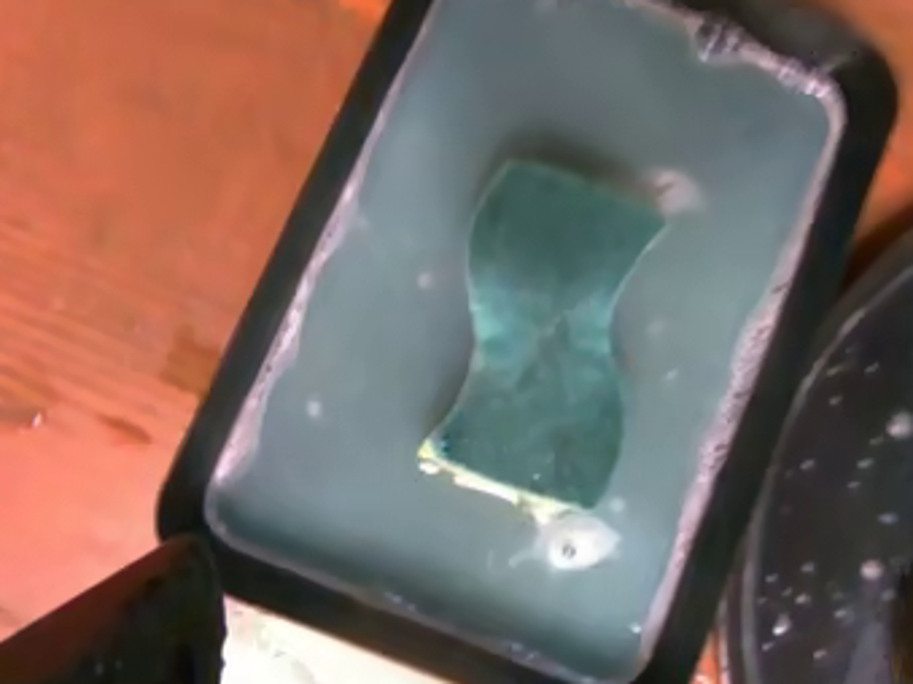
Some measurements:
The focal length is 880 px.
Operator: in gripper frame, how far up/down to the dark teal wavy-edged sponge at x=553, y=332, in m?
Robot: 0.084 metres down.
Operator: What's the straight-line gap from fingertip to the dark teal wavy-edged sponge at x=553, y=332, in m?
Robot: 0.221 metres.
